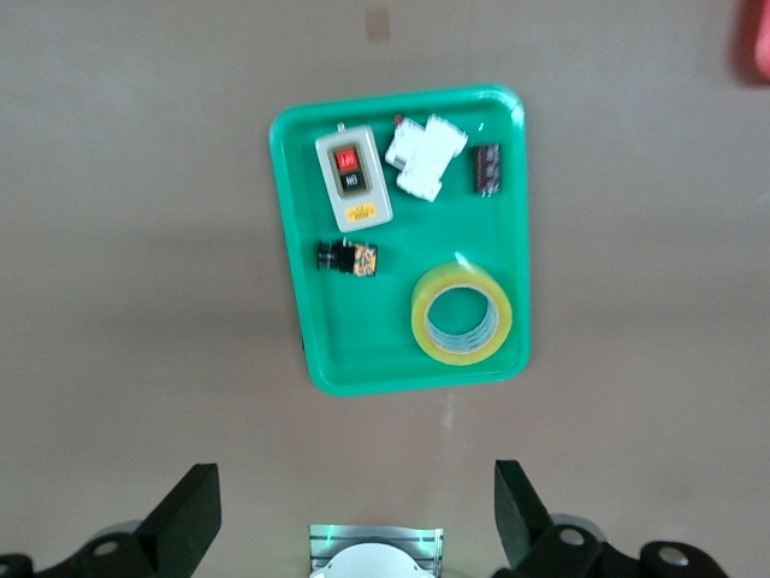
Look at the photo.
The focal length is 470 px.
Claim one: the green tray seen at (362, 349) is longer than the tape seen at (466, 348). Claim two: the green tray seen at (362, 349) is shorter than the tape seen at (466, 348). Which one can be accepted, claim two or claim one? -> Claim one.
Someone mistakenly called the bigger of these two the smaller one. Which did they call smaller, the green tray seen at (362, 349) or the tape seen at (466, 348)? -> The green tray.
